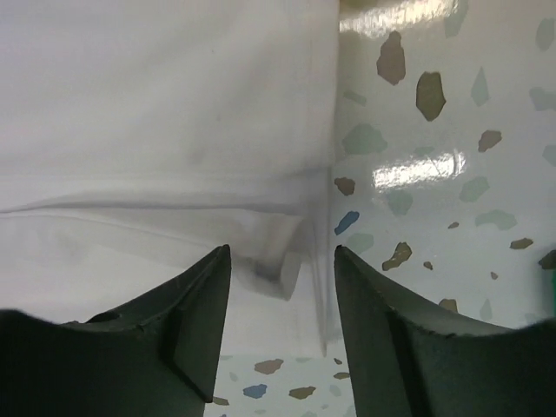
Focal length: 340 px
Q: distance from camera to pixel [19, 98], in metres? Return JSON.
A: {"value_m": 0.168}
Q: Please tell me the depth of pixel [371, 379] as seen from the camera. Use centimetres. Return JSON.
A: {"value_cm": 8.5}
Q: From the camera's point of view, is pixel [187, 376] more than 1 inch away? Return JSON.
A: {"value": true}
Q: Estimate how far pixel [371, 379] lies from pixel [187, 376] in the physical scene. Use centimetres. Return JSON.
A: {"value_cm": 4.5}
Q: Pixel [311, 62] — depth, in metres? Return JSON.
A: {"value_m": 0.148}
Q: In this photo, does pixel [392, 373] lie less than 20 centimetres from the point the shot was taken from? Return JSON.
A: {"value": true}
